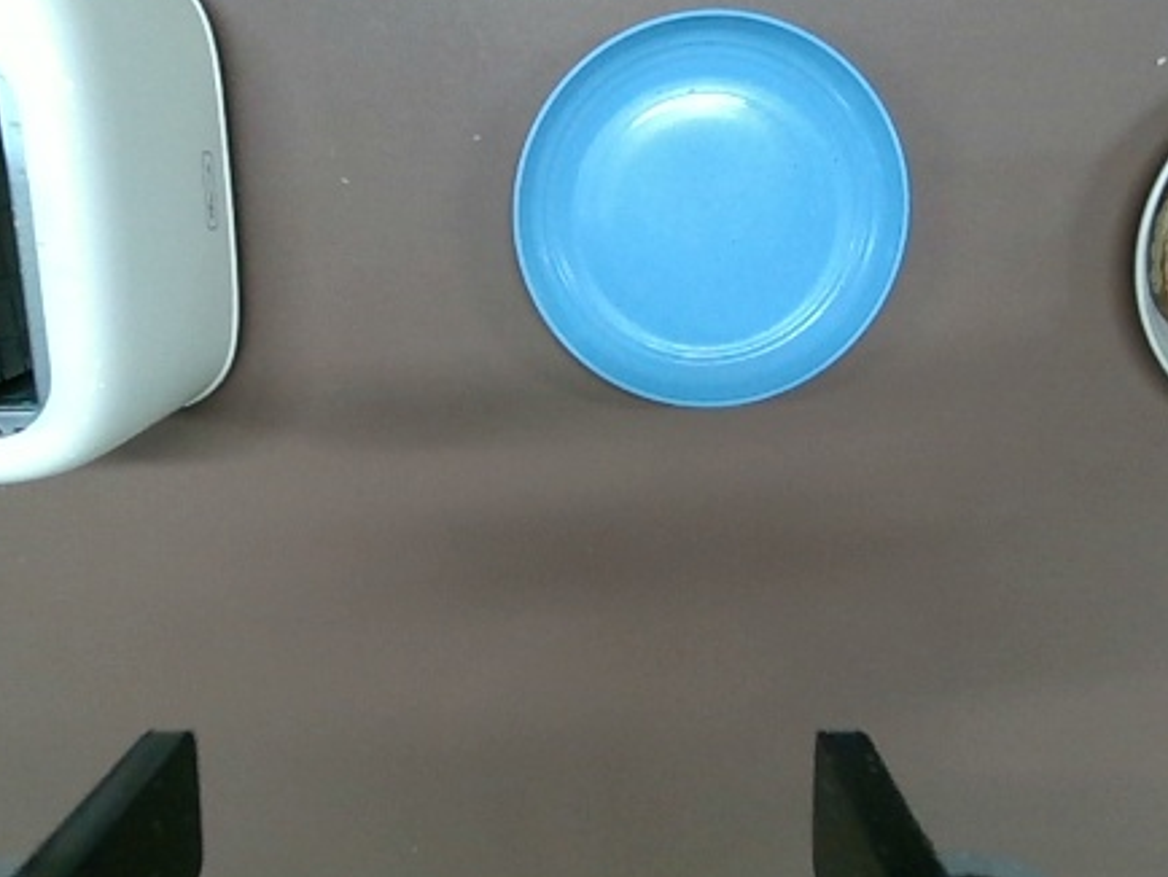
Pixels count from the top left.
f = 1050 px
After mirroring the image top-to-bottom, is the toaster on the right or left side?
left

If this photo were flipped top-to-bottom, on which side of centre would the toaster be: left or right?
left

